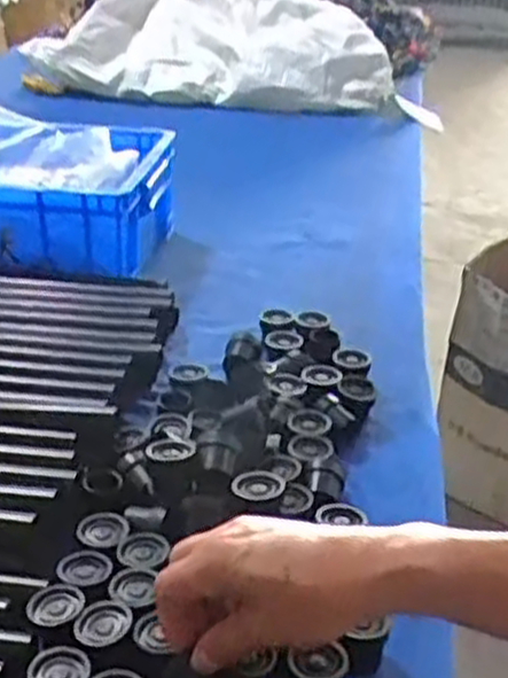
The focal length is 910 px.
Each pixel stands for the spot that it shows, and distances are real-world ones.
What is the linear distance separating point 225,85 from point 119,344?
0.872m

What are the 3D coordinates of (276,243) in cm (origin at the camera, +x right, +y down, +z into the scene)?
(2.7, -11.2, 111.3)

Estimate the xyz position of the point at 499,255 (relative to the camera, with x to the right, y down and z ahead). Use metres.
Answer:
(0.443, -0.148, 1.686)

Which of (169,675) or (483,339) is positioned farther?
(483,339)

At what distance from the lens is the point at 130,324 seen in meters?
0.856

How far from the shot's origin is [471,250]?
2863 mm

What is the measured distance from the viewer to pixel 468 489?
1696 mm

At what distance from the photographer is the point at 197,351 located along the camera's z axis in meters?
0.894

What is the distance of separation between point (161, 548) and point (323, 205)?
0.675m

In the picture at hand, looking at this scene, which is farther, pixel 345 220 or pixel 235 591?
pixel 345 220

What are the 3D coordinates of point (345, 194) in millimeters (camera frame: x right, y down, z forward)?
(119, -185, 1216)

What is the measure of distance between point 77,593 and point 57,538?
0.056 metres

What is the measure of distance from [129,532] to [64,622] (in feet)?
0.292

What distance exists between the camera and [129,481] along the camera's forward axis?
669 millimetres

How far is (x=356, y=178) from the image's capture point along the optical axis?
1.304 meters

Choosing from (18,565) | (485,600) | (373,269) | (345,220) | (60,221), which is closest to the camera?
(485,600)

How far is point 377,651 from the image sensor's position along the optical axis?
0.548m

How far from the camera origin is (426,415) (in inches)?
30.61

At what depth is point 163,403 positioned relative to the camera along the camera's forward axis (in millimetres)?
755

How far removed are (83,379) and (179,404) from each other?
8.7 cm

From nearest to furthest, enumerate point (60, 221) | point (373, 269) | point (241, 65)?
1. point (60, 221)
2. point (373, 269)
3. point (241, 65)

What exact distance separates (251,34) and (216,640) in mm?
1256

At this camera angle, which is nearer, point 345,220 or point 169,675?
point 169,675
